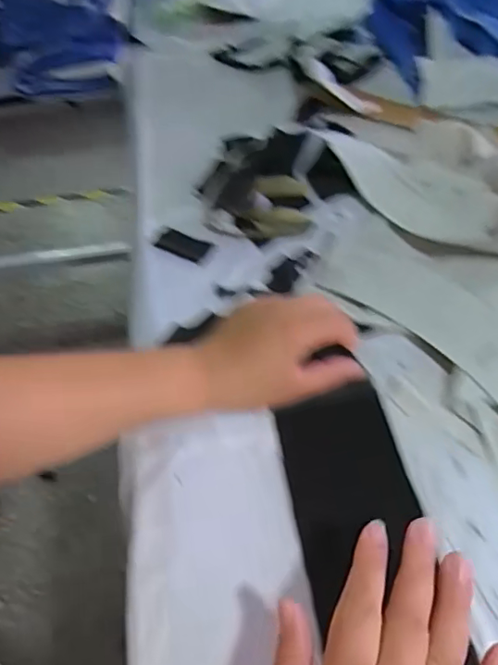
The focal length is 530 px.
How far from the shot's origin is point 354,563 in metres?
0.267

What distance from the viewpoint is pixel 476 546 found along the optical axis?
1.055ft

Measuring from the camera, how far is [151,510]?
347 mm

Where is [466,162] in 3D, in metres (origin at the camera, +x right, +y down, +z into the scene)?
(0.204, -0.160, 0.501)

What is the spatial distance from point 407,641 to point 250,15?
0.847m

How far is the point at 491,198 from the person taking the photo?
495mm

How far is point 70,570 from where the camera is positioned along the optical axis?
114.2 centimetres

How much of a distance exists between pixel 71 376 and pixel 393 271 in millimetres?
272

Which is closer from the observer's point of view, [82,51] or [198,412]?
[198,412]

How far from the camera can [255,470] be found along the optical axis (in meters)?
0.361

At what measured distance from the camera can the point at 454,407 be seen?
37.1 centimetres

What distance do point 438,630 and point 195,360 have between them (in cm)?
21.0

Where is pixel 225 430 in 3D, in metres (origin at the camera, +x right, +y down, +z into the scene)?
(-0.017, 0.069, 0.378)

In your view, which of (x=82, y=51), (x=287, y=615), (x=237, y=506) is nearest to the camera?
(x=287, y=615)

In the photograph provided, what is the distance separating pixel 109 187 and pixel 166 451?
75.36 inches

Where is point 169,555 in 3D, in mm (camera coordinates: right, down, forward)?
(-49, 138, 330)

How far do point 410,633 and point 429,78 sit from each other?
0.601 meters

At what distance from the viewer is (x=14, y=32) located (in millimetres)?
833

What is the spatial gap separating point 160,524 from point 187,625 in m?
0.061

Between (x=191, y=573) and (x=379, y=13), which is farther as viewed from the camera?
(x=379, y=13)

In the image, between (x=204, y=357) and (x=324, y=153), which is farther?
(x=324, y=153)

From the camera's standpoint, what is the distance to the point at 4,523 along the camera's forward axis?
3.997 ft

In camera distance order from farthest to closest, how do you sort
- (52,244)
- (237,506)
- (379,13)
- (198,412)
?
(52,244) > (379,13) > (198,412) > (237,506)
